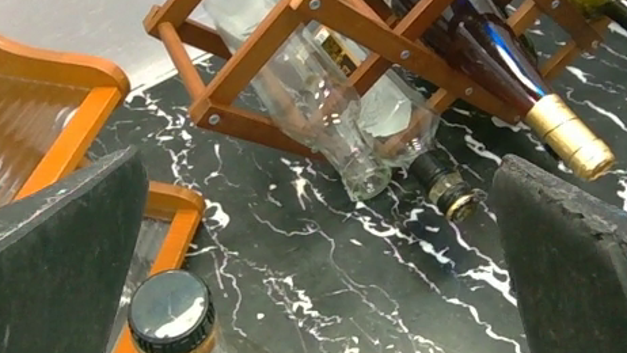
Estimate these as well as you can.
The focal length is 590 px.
**Question:** Which direction, left or right, do you sweep the wine bottle at (468, 35) to get it closer to the gripper, as the camera sees it?
(A) right
(B) left
**Answer:** (B) left

**Question:** Suppose the frame were flipped horizontally; would the wine bottle at (468, 35) then be leftward of the small bottle at (300, 84)?
(A) yes
(B) no
**Answer:** (A) yes

